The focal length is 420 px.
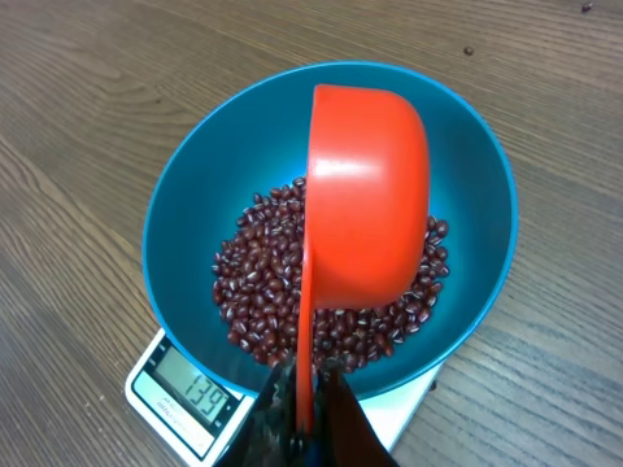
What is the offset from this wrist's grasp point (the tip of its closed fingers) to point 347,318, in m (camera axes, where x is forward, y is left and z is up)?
(0.116, -0.017, -0.008)

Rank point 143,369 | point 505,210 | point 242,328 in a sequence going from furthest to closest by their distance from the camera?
point 143,369 > point 242,328 > point 505,210

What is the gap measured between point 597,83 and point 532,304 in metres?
0.179

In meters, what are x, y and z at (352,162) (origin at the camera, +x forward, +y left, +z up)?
(0.094, -0.009, 0.016)

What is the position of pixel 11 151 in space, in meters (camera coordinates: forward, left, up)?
(0.410, 0.292, 0.080)

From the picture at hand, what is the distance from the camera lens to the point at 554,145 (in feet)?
0.942

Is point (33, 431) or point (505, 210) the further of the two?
point (33, 431)

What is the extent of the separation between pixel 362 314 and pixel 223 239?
93mm

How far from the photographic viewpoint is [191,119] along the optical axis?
14.73 inches

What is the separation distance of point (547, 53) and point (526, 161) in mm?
103

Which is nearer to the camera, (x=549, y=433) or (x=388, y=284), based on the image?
(x=388, y=284)

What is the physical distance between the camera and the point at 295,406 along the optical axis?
0.073m

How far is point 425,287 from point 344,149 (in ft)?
0.460

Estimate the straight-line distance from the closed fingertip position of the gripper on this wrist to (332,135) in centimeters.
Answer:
5.7

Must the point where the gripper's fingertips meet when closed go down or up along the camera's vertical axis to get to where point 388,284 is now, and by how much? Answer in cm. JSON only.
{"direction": "up", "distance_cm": 2.2}

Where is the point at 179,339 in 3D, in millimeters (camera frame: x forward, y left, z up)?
(175, 54, -44)

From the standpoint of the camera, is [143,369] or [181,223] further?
[143,369]

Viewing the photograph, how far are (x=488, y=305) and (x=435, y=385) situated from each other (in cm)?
10.7

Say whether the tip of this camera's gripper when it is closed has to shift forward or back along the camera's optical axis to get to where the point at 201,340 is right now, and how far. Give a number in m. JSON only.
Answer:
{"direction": "forward", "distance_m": 0.093}

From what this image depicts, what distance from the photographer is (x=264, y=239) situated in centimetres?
24.1

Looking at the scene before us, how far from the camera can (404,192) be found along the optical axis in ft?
0.312

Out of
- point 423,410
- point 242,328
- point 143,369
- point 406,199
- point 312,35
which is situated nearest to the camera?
point 406,199

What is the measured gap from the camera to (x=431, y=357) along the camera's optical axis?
0.524 ft

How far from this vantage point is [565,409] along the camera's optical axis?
0.220m

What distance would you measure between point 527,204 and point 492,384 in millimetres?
119

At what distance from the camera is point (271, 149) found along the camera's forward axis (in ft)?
0.831

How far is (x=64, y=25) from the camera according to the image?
0.488m
